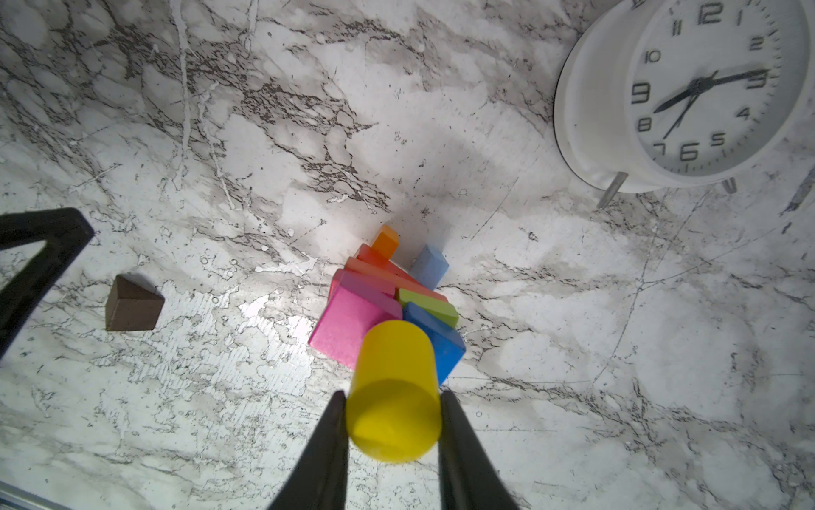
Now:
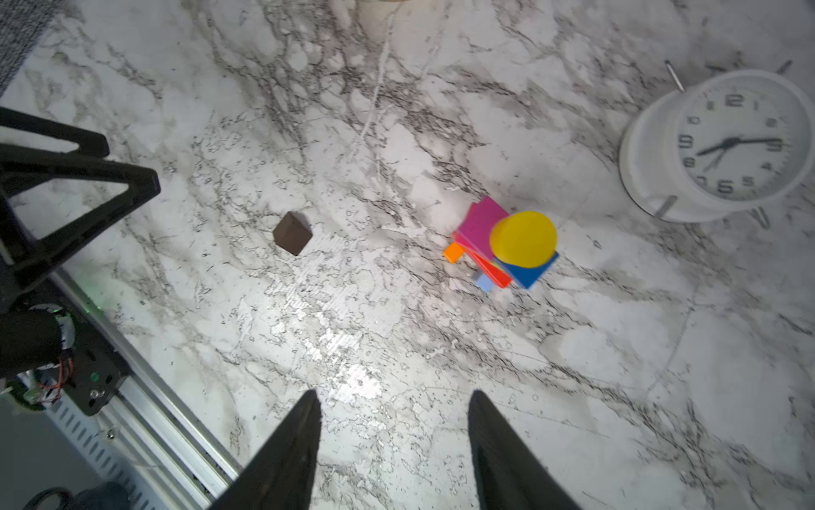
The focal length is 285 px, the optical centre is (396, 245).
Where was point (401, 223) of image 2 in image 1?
[281, 260]
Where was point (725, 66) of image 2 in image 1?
out of view
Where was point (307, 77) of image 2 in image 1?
[57, 56]
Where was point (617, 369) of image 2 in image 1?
[562, 368]
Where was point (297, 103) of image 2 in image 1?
[61, 106]
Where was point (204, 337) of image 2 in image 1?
[74, 445]
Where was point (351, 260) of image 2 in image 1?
[229, 319]
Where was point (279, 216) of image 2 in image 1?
[106, 283]
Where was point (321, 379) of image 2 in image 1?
[238, 453]
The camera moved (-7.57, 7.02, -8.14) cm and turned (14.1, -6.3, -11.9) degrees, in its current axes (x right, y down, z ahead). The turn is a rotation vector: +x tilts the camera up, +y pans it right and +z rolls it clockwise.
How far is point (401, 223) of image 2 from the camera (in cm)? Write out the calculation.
Match in image 1: (281, 260)
Lens distortion: small
Corrected for the turn = (281, 260) rotated by (-14.1, 6.3, 11.9) degrees = (305, 309)
Parallax in x = 305 - 401 = -96 px
Pixels from centre = 305 - 396 = -91 px
Depth = (focal length * move right - pixels from centre * move ahead) / parallax = (285 * (-7.57) - (-91) * (-8.14)) / (-96) = (-2157.45 - 740.74) / (-96) = -2898.19 / (-96) = 30.2 cm
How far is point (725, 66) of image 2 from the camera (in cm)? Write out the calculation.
Match in image 1: out of view, so can't triangulate
Depth by eye: about 26.8 cm
